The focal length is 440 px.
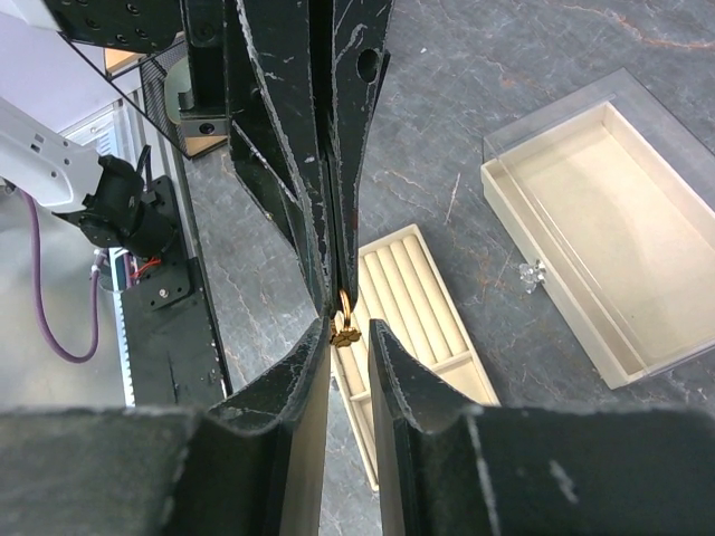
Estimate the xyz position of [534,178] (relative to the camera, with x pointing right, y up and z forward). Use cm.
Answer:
(17.6, 9.0, 42.9)

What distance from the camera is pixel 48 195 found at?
1.386ft

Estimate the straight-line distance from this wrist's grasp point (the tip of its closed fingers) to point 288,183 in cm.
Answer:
5.5

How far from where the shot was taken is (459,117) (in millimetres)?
530

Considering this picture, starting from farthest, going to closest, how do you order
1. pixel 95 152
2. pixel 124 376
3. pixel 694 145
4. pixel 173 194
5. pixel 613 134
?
pixel 173 194, pixel 124 376, pixel 95 152, pixel 613 134, pixel 694 145

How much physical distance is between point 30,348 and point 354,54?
663 millimetres

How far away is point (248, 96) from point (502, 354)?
0.35 metres

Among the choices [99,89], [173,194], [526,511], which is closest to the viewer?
[526,511]

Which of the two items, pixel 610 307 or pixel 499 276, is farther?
pixel 499 276

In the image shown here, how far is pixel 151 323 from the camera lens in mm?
545

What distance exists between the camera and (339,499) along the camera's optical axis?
1.362 feet

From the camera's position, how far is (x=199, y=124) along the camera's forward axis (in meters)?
0.17

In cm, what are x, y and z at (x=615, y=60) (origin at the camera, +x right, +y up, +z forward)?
(29.9, 24.0, 49.9)

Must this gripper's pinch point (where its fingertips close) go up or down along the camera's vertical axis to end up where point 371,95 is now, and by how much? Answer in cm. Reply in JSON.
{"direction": "up", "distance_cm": 7.5}

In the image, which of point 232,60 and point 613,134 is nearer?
point 232,60

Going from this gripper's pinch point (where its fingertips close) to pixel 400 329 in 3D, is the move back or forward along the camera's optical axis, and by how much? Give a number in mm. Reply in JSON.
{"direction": "forward", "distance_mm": 293}

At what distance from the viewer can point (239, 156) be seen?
0.17 meters

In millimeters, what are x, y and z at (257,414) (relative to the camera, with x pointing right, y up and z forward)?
(-17, -25, 74)

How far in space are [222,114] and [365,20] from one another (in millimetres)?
74

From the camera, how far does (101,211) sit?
1.497 ft

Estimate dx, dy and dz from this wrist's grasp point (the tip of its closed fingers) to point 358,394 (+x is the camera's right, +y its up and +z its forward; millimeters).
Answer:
(4, -103, 280)

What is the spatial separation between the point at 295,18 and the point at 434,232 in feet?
1.25

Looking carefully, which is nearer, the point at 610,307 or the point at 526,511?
the point at 526,511

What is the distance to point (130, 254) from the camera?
604 millimetres

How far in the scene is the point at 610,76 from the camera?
0.38 meters

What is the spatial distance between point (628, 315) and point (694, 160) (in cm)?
13.5

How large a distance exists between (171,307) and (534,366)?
0.42m
